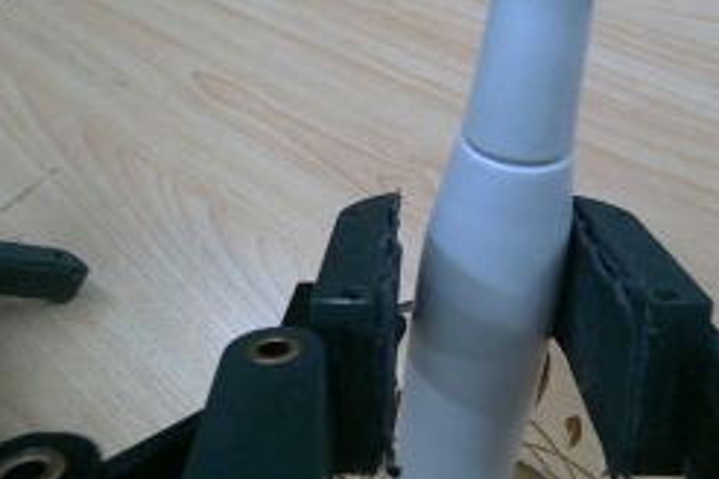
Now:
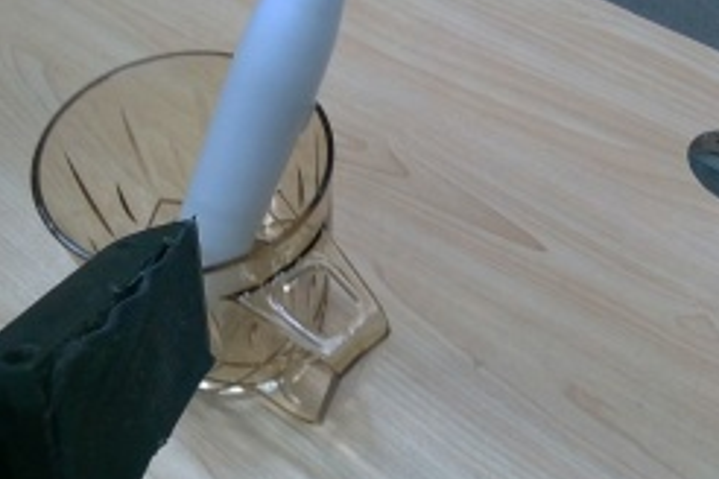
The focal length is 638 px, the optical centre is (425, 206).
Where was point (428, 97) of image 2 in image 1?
[679, 212]
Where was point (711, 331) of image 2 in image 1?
out of view
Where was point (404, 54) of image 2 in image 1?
[636, 149]
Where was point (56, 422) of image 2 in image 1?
on the gripper
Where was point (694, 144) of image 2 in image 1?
out of view
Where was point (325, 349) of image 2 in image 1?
out of view
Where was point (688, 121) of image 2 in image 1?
out of view
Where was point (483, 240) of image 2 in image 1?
out of view
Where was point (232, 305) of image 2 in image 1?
out of view
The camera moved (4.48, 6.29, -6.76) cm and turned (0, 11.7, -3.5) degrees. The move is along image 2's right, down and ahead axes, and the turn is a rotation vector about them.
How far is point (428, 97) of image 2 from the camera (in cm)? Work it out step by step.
Match in image 1: (679, 212)
Lens distortion: small
Without the rotation = (679, 212) rotated by (0, -11.7, 3.5) degrees = (537, 222)
Disparity in y = 222 - 97 = 125 px
Pixels from centre = 222 - 206 = 16 px
Depth = (focal length * move down - pixels from centre * move ahead) / disparity = (638 * 6.29 - 16 * (-6.76)) / 125 = (4013.02 - (-108.16)) / 125 = 4121.18 / 125 = 33.0 cm
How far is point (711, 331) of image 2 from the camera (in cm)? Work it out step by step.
Match in image 1: out of view, so can't triangulate
Depth by eye ~ 27.0 cm
